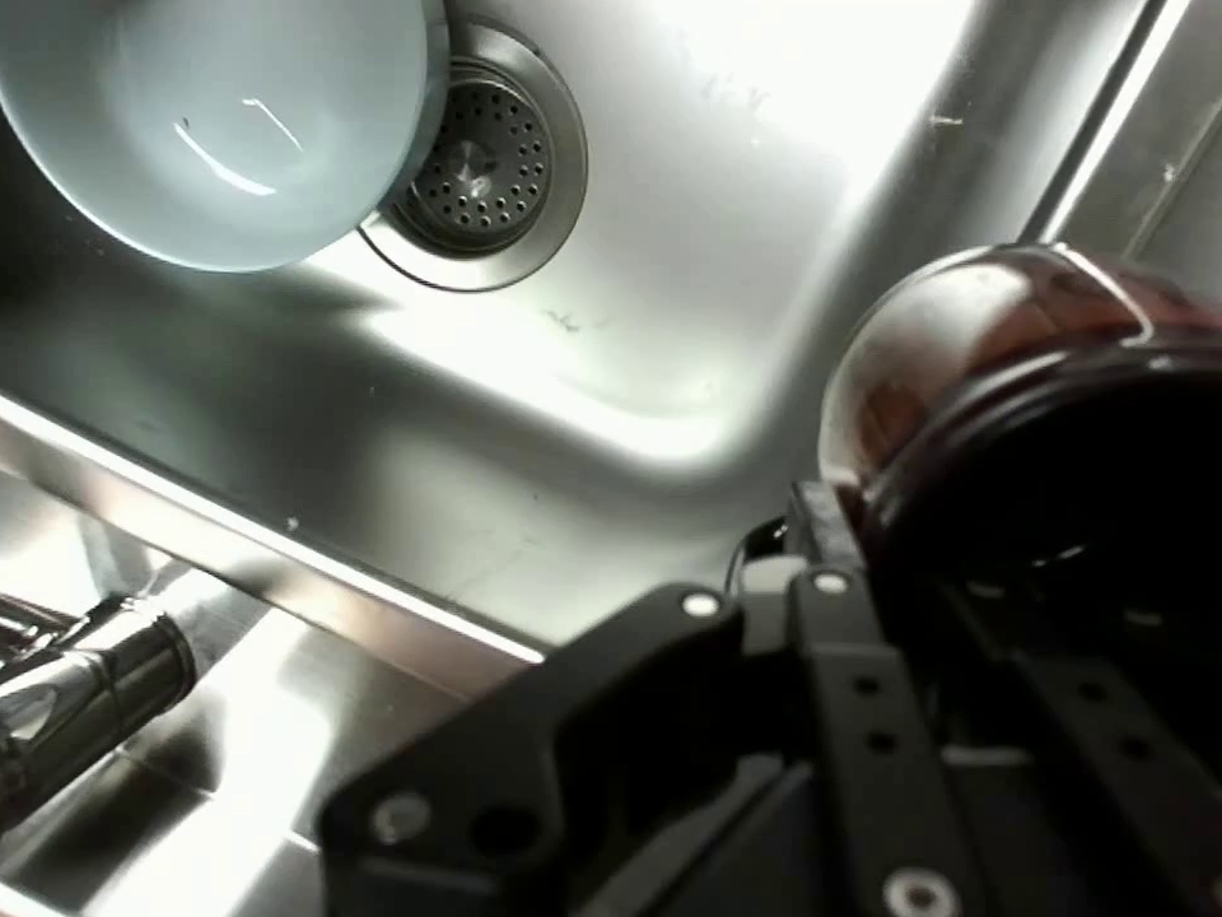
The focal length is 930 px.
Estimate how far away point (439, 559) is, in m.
0.35
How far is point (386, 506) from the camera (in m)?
0.37
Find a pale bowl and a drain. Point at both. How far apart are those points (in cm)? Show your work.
Pale bowl: at (214, 139), depth ≈ 42.9 cm
Drain: at (481, 167), depth ≈ 42.2 cm
Difference in the image plane ≈ 12.5 cm
Depth difference = 42.9 - 42.2 = 0.7 cm
Total distance = √(difference in the image plane² + depth difference²) = √(12.5² + 0.7²) = 12.5 cm
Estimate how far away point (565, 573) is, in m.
0.37
